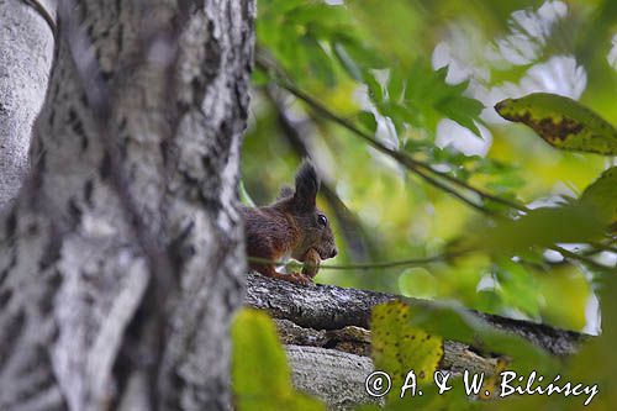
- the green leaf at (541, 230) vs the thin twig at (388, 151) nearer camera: the green leaf
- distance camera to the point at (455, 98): 1.7 m
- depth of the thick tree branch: 1.5 m
